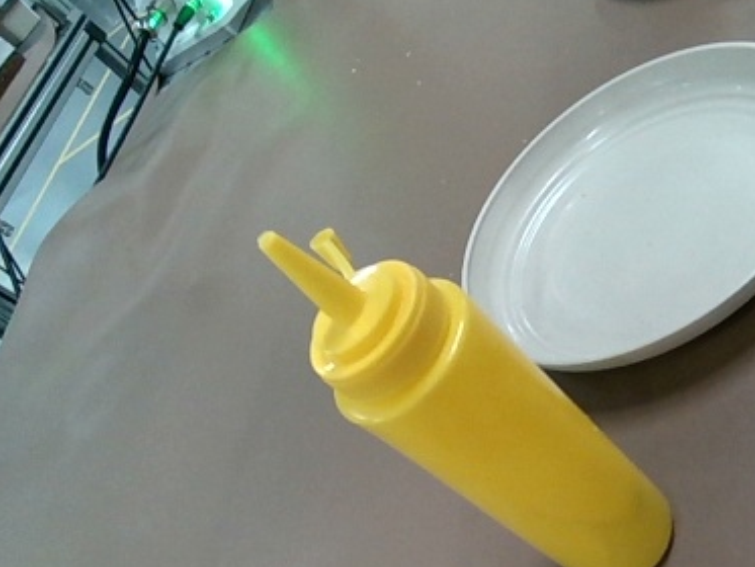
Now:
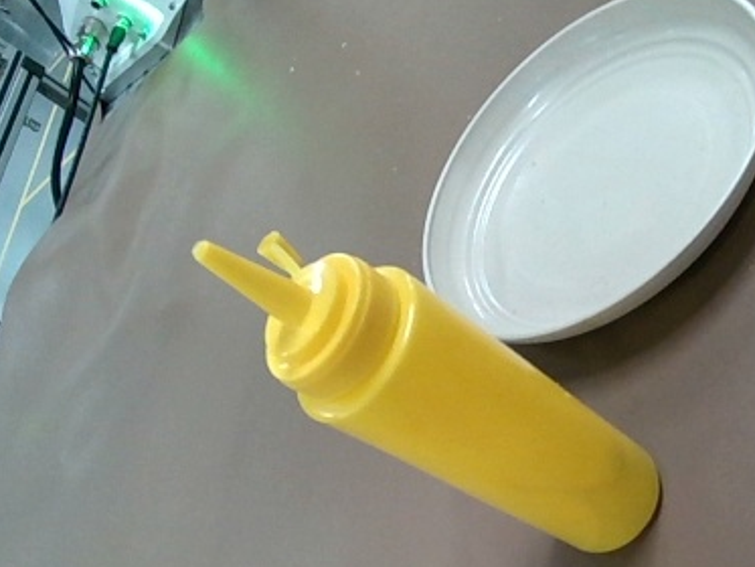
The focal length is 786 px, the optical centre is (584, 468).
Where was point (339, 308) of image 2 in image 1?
[391, 315]
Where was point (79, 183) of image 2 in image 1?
[126, 151]
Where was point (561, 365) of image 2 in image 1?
[588, 396]
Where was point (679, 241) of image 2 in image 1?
[719, 291]
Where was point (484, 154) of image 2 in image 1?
[536, 180]
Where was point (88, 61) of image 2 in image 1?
[153, 35]
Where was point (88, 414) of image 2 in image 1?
[101, 378]
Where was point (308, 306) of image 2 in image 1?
[360, 308]
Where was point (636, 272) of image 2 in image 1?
[673, 315]
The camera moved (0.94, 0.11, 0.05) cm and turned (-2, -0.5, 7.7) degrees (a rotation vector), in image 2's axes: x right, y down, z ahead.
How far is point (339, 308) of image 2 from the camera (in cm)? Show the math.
In image 1: (391, 315)
Lens distortion: small
Without the rotation = (391, 315) rotated by (2, 0.5, -7.7) degrees = (376, 314)
Parallax in x = 376 - 339 = 37 px
Pixels from centre = 376 - 584 = -208 px
Depth = (focal length * move right - pixels from centre * move ahead) / parallax = (786 * 0.94 - (-208) * 0.05) / 37 = (738.84 - (-10.4)) / 37 = 749.24 / 37 = 20.2 cm
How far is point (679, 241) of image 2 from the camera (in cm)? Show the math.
In image 1: (719, 291)
Lens distortion: small
Without the rotation = (719, 291) rotated by (2, 0.5, -7.7) degrees = (700, 245)
Parallax in x = 700 - 679 = 21 px
Pixels from centre = 700 - 584 = 116 px
Depth = (focal length * move right - pixels from centre * move ahead) / parallax = (786 * 0.94 - 116 * 0.05) / 21 = (738.84 - 5.8) / 21 = 733.04 / 21 = 34.9 cm
